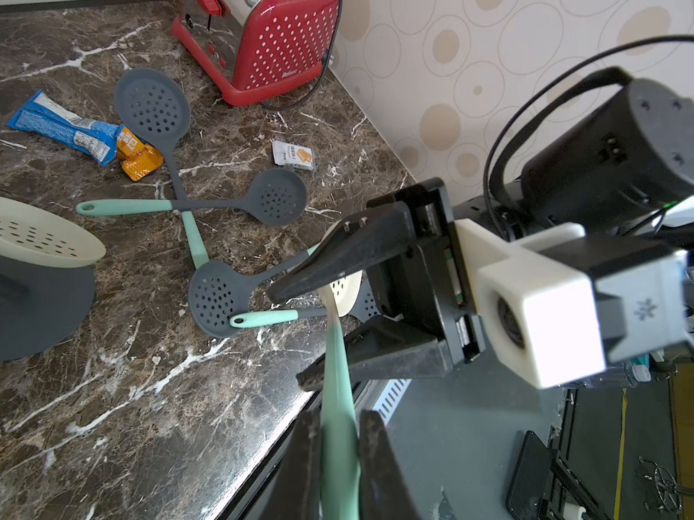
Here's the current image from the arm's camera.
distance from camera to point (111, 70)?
460mm

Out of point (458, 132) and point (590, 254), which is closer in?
Point (590, 254)

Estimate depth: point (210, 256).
447mm

